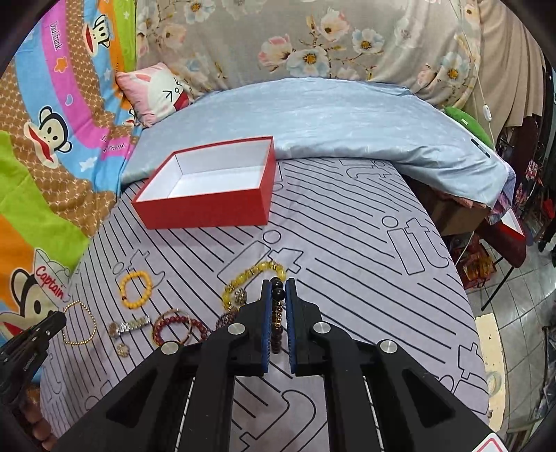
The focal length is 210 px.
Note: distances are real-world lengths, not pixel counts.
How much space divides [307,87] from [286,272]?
96.9 centimetres

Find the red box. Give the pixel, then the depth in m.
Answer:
(208,184), 0.418 m

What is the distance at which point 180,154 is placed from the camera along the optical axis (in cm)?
42.5

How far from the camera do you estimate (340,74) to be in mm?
894

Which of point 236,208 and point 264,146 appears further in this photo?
point 264,146

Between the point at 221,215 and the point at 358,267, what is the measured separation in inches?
7.97

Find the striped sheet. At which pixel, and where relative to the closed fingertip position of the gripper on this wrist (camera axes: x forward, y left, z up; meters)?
(365,243), offset (0.143, -0.114, 0.024)

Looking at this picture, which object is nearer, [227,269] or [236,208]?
[227,269]

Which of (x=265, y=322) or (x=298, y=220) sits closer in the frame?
(x=265, y=322)

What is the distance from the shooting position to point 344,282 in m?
0.24

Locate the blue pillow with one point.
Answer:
(347, 115)

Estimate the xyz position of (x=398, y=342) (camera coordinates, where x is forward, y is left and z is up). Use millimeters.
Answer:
(180, -125, -114)

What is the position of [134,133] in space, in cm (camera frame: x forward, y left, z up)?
(65.4, 58.4, 40.5)

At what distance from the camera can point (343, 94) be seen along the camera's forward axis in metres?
0.78

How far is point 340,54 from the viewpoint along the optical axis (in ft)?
2.57

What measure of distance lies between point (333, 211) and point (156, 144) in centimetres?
58.9

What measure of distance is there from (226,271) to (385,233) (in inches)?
8.85

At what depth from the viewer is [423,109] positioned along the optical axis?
69.4 centimetres

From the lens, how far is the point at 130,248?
31.7cm

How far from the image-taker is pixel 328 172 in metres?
0.40

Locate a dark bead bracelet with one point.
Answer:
[278, 296]
